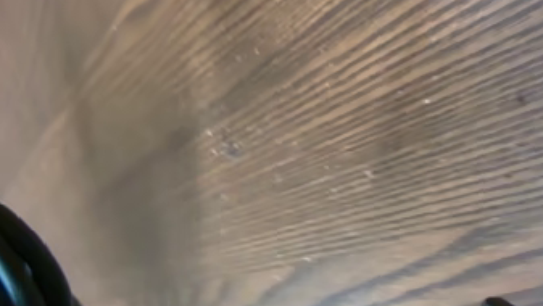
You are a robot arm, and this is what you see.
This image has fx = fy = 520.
How far back from the lens is the spot at (324, 206)?
=> 22.8 centimetres.
How far back from the lens is the spot at (542, 290)?
=> 17.2 centimetres.
How far back from the lens is the spot at (110, 240)?
=> 42.6 centimetres.
How far back from the lens is the spot at (472, 31)?
=> 15.1 centimetres.
How far back from the lens is the spot at (152, 21)?
=> 26.1 centimetres.
How far back from the lens is the spot at (342, 165)?
=> 21.1 centimetres.
i need the depth for the spot at (268, 279)
=> 28.4 centimetres.
